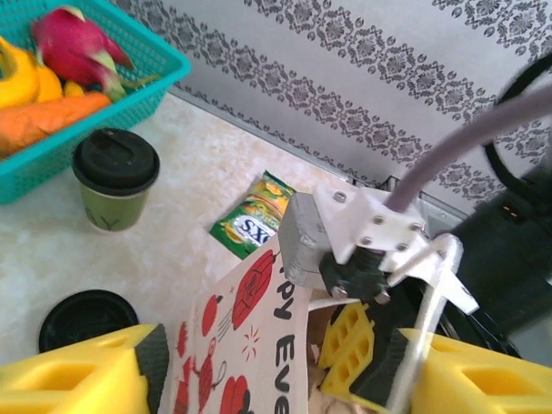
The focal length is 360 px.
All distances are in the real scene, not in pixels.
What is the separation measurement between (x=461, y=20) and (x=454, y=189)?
339mm

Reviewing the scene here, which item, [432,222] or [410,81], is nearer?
[410,81]

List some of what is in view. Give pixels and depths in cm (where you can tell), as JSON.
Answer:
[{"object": "fruit basket", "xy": [126, 89]}, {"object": "lidded coffee cup", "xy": [115, 178], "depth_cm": 36.3}]

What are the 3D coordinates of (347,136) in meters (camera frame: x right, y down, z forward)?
(0.145, -0.141, 0.727)

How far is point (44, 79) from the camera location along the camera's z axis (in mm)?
504

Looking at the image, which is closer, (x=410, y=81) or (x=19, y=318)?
(x=19, y=318)

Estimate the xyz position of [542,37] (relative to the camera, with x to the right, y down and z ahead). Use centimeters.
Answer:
(39.2, -24.9, 52.6)

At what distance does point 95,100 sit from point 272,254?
0.36m

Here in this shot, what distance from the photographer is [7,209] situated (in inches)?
16.55

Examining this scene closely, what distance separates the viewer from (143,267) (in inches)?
17.44

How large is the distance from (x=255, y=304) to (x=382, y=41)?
0.52 metres

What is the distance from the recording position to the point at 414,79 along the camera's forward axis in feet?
2.02

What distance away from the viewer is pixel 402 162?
73.6cm

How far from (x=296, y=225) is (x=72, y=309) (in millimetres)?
312

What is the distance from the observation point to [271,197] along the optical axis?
556 millimetres

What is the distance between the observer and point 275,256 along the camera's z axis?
0.756ft

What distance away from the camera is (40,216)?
0.43m

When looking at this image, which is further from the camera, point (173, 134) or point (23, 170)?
point (173, 134)
